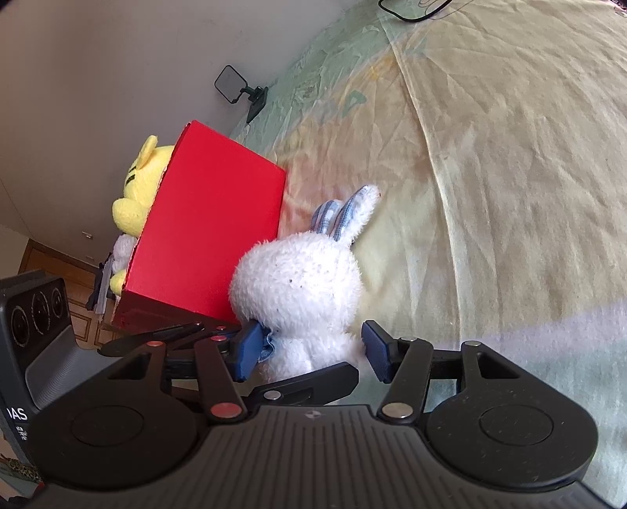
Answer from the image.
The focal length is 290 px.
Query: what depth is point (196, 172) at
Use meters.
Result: roughly 0.259m
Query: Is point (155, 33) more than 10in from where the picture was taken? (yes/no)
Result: yes
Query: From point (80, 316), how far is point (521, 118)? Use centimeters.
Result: roughly 306.0cm
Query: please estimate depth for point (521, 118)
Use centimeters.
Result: roughly 12.3cm
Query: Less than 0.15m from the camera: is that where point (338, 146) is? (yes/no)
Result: no
